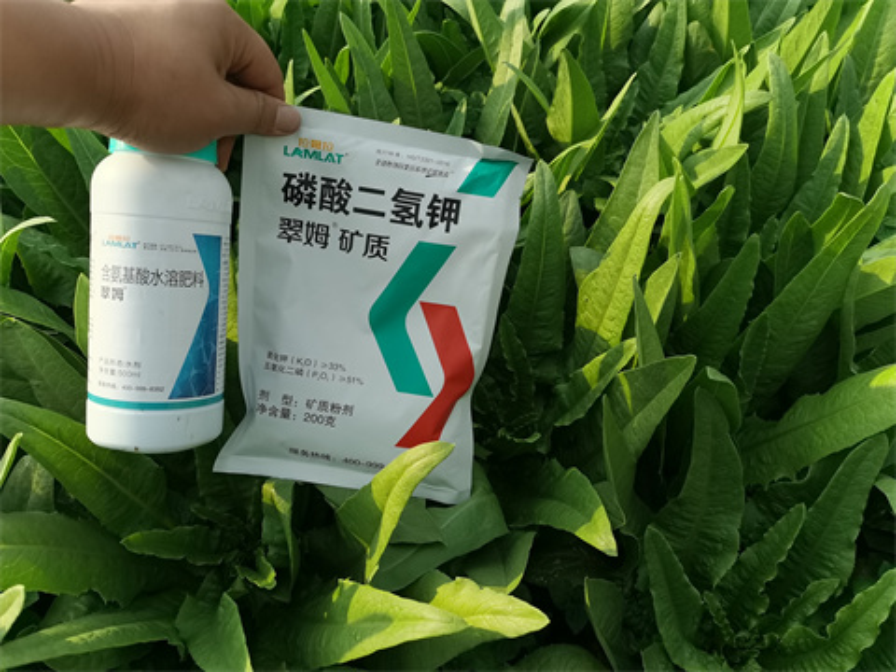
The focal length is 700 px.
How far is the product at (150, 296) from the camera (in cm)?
38.0
